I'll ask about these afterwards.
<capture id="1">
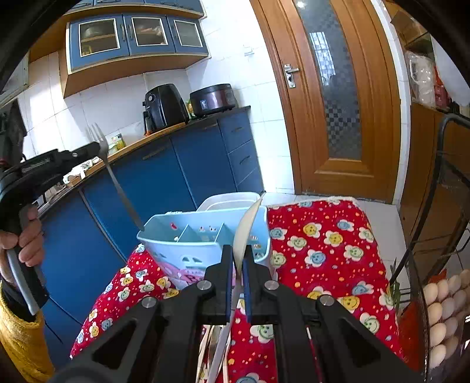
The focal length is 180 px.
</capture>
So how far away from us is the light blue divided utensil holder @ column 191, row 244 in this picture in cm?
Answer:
Roughly 20.4 centimeters
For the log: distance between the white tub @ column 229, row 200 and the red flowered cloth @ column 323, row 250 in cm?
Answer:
Roughly 22.7 centimeters
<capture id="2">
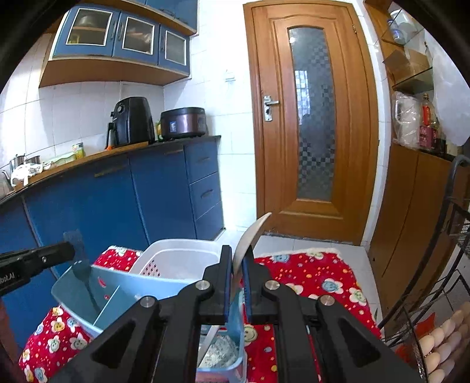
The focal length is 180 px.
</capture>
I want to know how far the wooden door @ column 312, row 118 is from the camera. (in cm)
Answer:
Roughly 100.2 centimeters
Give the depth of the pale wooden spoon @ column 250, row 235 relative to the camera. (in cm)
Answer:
Roughly 11.5 centimeters
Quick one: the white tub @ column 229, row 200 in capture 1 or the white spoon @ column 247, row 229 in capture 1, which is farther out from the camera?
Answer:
The white tub
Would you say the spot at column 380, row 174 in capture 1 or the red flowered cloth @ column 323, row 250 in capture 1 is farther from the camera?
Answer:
The spot at column 380, row 174 in capture 1
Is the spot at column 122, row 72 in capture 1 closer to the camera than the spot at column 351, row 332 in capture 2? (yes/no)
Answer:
No
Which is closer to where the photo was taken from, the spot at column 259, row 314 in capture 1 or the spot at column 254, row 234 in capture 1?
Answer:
The spot at column 259, row 314 in capture 1
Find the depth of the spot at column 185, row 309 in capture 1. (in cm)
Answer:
Roughly 6.1 centimeters
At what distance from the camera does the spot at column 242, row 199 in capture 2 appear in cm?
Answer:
Roughly 142.0 centimeters
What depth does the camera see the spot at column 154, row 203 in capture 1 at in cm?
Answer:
Roughly 74.3 centimeters
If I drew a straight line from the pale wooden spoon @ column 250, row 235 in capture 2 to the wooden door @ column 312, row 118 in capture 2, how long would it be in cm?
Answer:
Roughly 116.6 centimeters
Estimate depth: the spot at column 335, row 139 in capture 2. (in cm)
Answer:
Roughly 99.5 centimeters
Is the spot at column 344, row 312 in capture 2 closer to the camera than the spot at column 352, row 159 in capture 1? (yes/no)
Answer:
Yes
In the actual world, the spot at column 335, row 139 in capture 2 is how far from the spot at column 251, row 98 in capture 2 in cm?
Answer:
Roughly 62.6 centimeters
